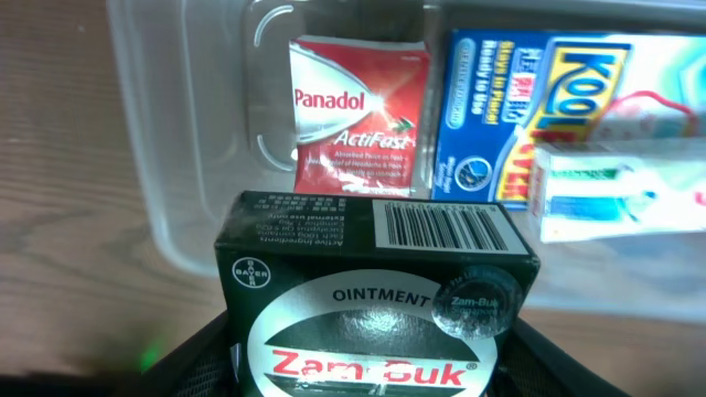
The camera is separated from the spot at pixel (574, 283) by 27.5 cm.
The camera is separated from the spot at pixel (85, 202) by 26.4 cm.
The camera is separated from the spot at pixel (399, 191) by 21.0 cm.
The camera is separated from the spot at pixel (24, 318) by 31.9 cm.
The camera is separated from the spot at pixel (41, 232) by 27.7 cm.
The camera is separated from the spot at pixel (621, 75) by 18.1 cm.
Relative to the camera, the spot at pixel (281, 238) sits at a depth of 7.0 cm.
